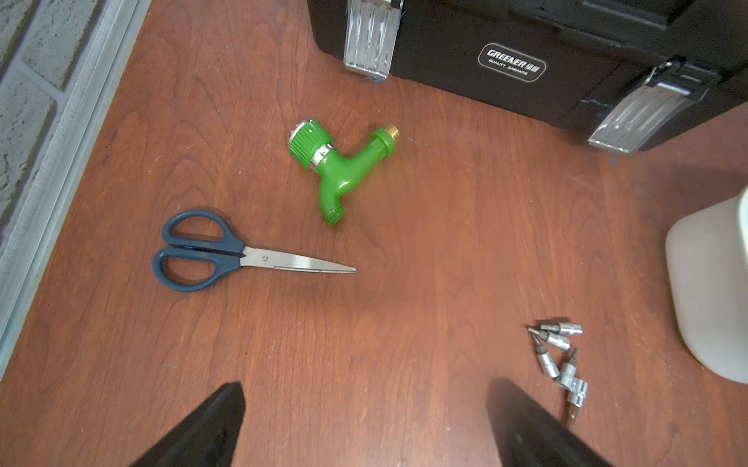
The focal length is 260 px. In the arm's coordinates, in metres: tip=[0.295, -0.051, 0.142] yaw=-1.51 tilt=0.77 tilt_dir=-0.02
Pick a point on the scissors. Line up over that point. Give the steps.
Scissors: pixel (230, 255)
Going straight down, the gripper lands at: (356, 354)
Error right in the picture ≈ -0.110 m
Error up in the picture ≈ 0.075 m
Picture right, in the arm's axes = (cos(yaw), sin(yaw)) = (cos(-1.51), sin(-1.51)) = (0.061, -0.998)
Picture up, in the arm's axes = (-sin(yaw), cos(yaw)) = (0.998, 0.061)
Move = error right × picture right + error up × picture up = -0.110 × (0.061, -0.998) + 0.075 × (0.998, 0.061) = (0.068, 0.114) m
Goal = tip + move = (0.295, -0.051) + (0.068, 0.114) = (0.363, 0.063) m
Length of the move = √(0.068² + 0.114²) = 0.133 m
Lined up to begin with (within 0.02 m)? 0.133 ≥ 0.02, so no
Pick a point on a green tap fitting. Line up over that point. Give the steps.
Green tap fitting: pixel (341, 172)
Going straight down, the gripper lands at: (356, 354)
Error right in the picture ≈ -0.016 m
Error up in the picture ≈ 0.143 m
Picture right, in the arm's axes = (cos(yaw), sin(yaw)) = (cos(-1.51), sin(-1.51)) = (0.061, -0.998)
Picture up, in the arm's axes = (-sin(yaw), cos(yaw)) = (0.998, 0.061)
Move = error right × picture right + error up × picture up = -0.016 × (0.061, -0.998) + 0.143 × (0.998, 0.061) = (0.142, 0.025) m
Goal = tip + move = (0.295, -0.051) + (0.142, 0.025) = (0.437, -0.026) m
Length of the move = √(0.142² + 0.025²) = 0.144 m
Lined up to begin with (within 0.02 m)? 0.144 ≥ 0.02, so no
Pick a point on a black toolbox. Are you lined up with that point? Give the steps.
Black toolbox: pixel (627, 65)
Going straight down, the gripper lands at: (356, 354)
Error right in the picture ≈ 0.215 m
Error up in the picture ≈ 0.210 m
Picture right, in the arm's axes = (cos(yaw), sin(yaw)) = (cos(-1.51), sin(-1.51)) = (0.061, -0.998)
Picture up, in the arm's axes = (-sin(yaw), cos(yaw)) = (0.998, 0.061)
Move = error right × picture right + error up × picture up = 0.215 × (0.061, -0.998) + 0.210 × (0.998, 0.061) = (0.223, -0.202) m
Goal = tip + move = (0.295, -0.051) + (0.223, -0.202) = (0.518, -0.253) m
Length of the move = √(0.223² + (-0.202)²) = 0.301 m
Lined up (within 0.02 m)? 0.301 ≥ 0.02, so no
